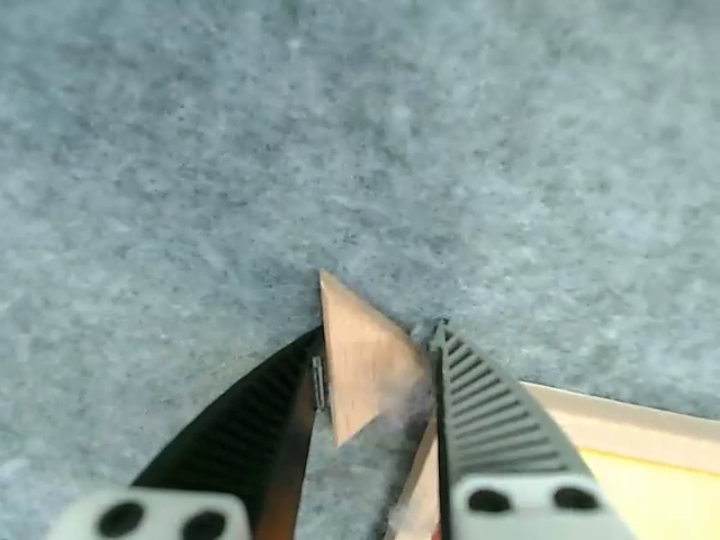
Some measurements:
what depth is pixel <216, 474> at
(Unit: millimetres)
The depth is 83 millimetres.
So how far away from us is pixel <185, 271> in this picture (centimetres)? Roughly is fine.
11 centimetres from the camera.
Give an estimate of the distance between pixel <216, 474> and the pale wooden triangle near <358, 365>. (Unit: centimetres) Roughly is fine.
Around 4 centimetres, point to point.
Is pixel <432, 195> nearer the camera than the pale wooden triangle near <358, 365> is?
Yes.
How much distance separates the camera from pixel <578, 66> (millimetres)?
81 millimetres.
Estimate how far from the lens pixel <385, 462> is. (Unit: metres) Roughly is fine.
Roughly 0.13 metres.
